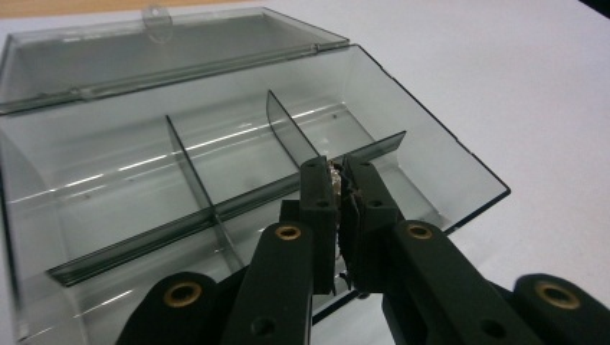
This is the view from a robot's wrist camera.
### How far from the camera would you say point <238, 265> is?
about 5.6 inches

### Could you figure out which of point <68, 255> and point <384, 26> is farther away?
point <384, 26>

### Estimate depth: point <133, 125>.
about 6.2 inches

